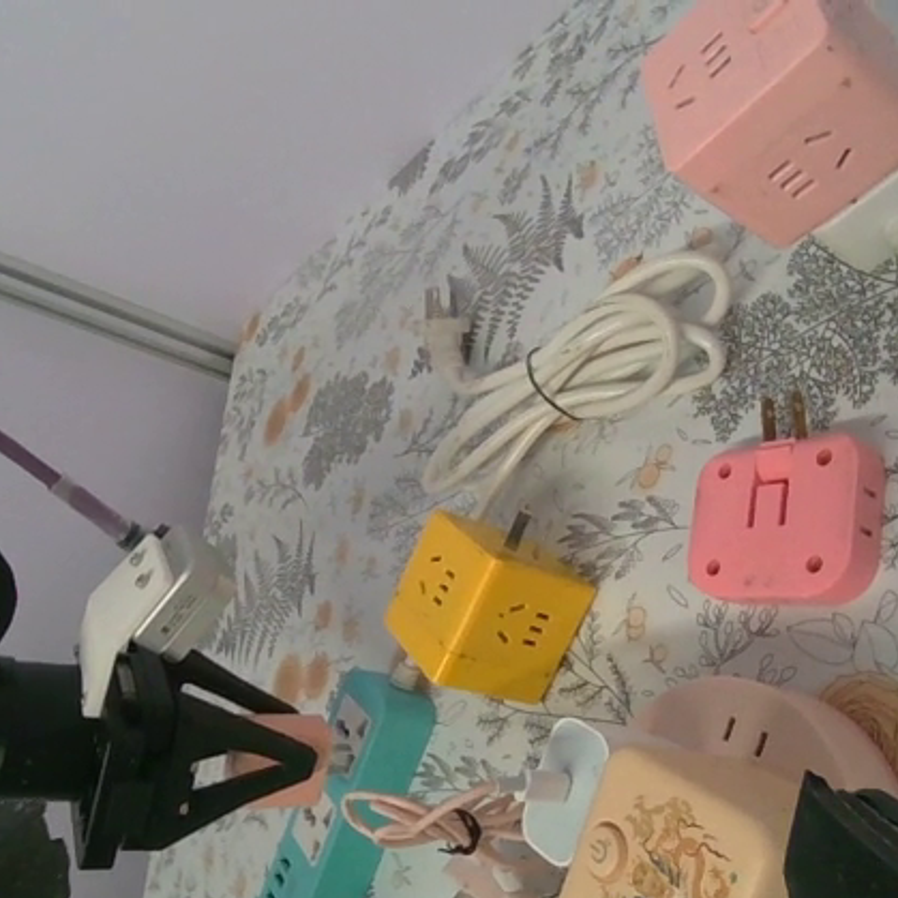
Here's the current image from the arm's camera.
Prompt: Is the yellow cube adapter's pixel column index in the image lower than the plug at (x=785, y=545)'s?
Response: yes

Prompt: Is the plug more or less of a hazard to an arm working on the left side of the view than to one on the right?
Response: less

